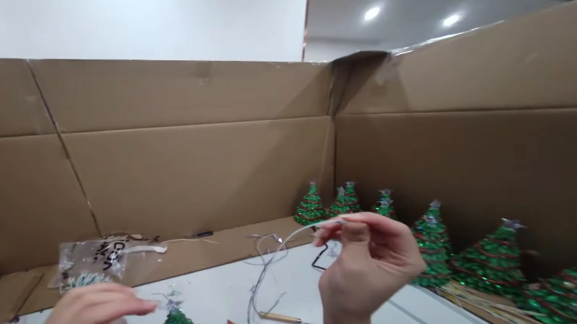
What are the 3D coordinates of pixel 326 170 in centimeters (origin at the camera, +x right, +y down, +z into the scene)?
(11.8, 4.5, 85.6)

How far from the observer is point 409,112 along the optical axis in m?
0.66

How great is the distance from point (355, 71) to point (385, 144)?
284 mm

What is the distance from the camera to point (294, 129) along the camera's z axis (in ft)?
2.45

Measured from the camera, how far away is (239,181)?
2.266 ft

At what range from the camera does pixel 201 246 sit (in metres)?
0.58

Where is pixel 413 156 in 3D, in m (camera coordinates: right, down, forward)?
(0.297, -0.012, 0.709)

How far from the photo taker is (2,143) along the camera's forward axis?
31.2cm

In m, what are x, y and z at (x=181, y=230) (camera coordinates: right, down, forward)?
(-0.318, 0.281, 0.603)

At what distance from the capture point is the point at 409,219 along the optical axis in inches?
29.91

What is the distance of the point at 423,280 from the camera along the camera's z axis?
0.53 meters

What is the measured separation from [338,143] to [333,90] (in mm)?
207

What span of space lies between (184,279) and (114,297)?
1.403ft

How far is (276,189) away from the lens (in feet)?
2.52

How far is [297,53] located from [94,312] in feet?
7.71

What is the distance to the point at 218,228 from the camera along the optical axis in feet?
2.20

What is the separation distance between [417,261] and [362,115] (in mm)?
603
